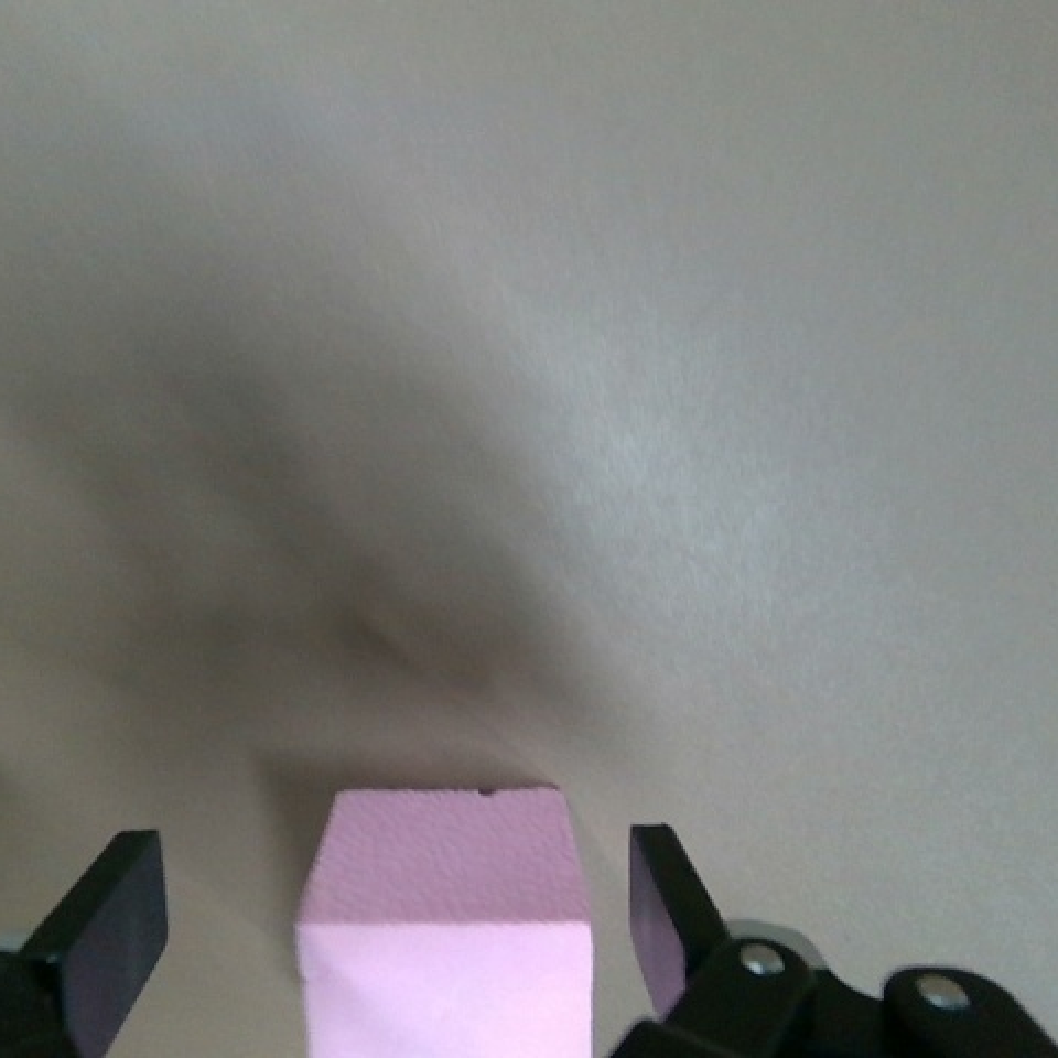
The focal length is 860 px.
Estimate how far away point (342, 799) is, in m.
0.213
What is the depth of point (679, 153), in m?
0.198
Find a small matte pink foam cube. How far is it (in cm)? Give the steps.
Pixel: (441, 924)
Edge pixels: (298, 923), (589, 923)
Size in the image = 589 - 298 = 291 px
Physical size ≈ 5.6 cm
Depth = focal length * physical size / size in the image = 860 * 5.6 / 291 = 16.5 cm
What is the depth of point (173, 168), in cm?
20.1
